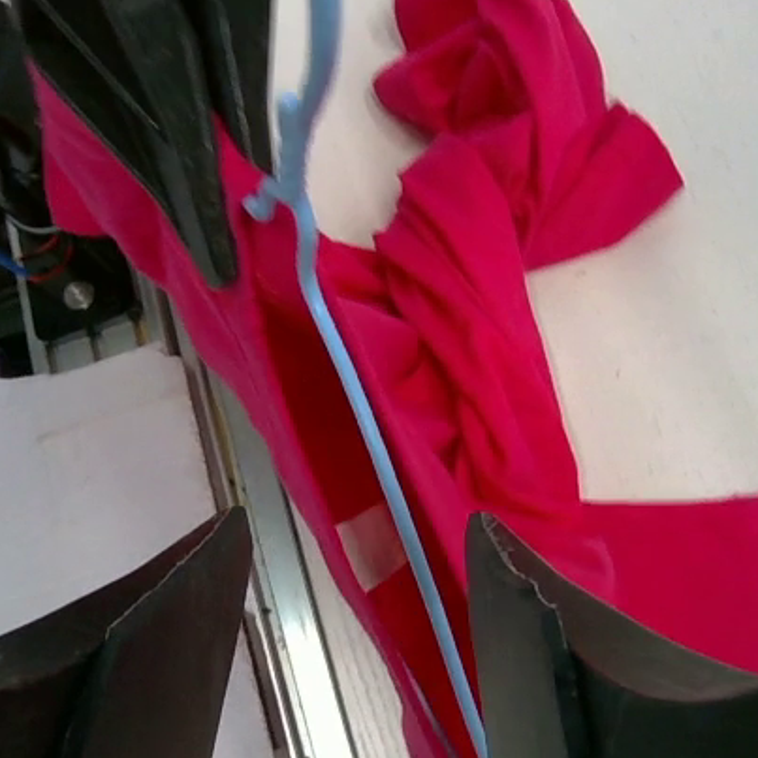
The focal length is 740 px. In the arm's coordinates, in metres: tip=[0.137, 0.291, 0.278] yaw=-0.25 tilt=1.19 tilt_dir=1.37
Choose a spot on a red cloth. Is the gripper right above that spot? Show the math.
Red cloth: pixel (540, 172)
Spot straight below the gripper: (432, 616)
Offset right in the picture ≈ 0.064 m
Offset up in the picture ≈ 0.222 m
Picture right, in the arm's axes = (cos(yaw), sin(yaw)) = (cos(-0.25), sin(-0.25)) = (0.969, -0.247)
Picture up, in the arm's axes = (-sin(yaw), cos(yaw)) = (0.247, 0.969)
Move = offset right × picture right + offset up × picture up = 0.064 × (0.969, -0.247) + 0.222 × (0.247, 0.969) = (0.117, 0.199) m
New position = tip + move = (0.137, 0.291) + (0.117, 0.199) = (0.254, 0.490) m
Length of the move = √(0.117² + 0.199²) = 0.231 m
Lined up (within 0.02 m)? 0.231 ≥ 0.02, so no
